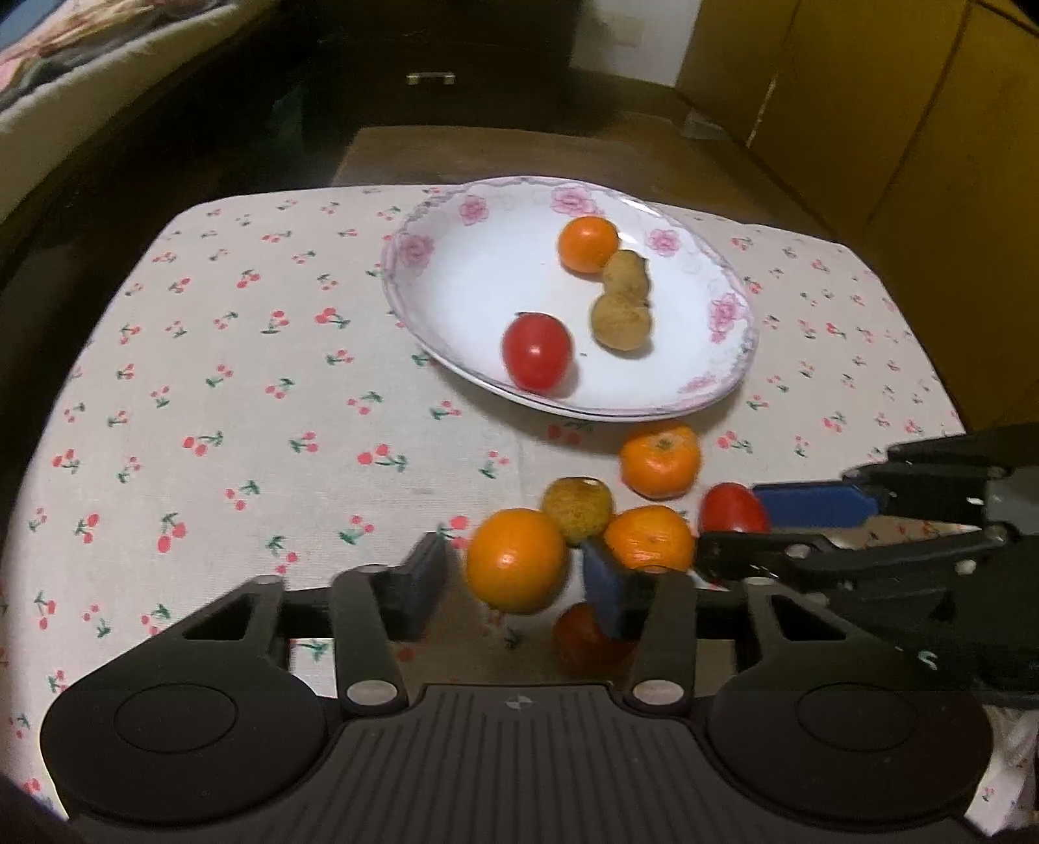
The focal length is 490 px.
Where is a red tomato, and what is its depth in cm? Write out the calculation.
Location: (536, 352)
Endpoints: (502, 342), (573, 364)
Span in the image = sqrt((573 - 502)**2 + (364 - 342)**2) = 74 px
Real span ~ 3.0 cm
Distance from the camera = focal length * real span / span in the image = 490 * 3.0 / 74 = 19.9 cm
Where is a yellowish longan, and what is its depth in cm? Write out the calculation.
Location: (577, 508)
Endpoints: (558, 478), (602, 532)
Span in the image = sqrt((602 - 558)**2 + (532 - 478)**2) = 70 px
Real span ~ 2.5 cm
Distance from the camera = focal length * real span / span in the image = 490 * 2.5 / 70 = 17.5 cm
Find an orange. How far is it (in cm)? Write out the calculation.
Location: (515, 560)
Endpoints: (517, 508), (517, 615)
Span in the image = 615 - 508 = 107 px
Real span ~ 3.4 cm
Distance from the camera = focal length * real span / span in the image = 490 * 3.4 / 107 = 15.6 cm
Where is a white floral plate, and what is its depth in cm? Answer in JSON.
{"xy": [454, 293], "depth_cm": 23.3}
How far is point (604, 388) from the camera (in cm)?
21.5
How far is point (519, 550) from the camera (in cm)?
14.6
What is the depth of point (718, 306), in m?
0.24
